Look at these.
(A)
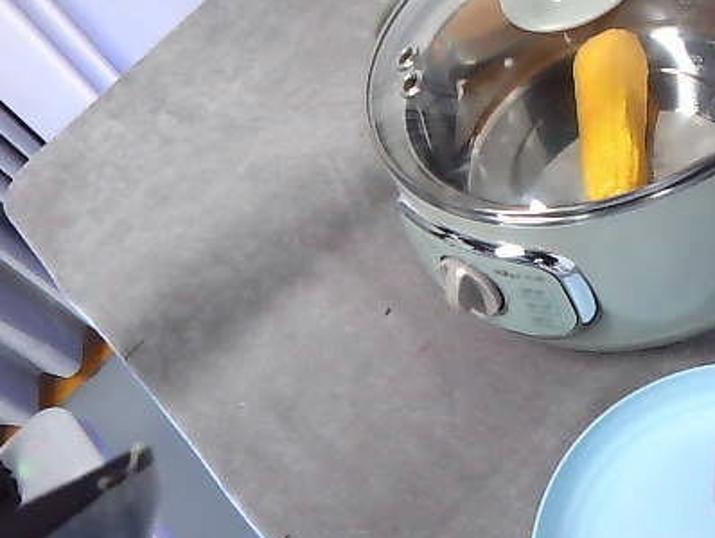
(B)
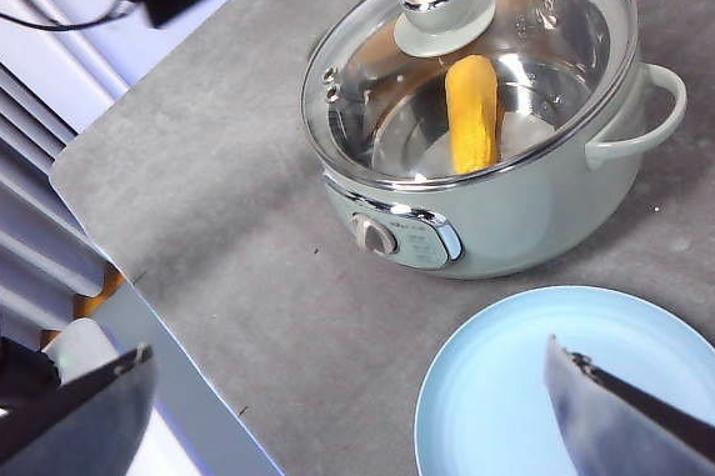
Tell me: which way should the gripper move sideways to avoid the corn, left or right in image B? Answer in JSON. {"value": "left"}
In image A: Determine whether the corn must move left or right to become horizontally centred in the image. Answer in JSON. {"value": "left"}
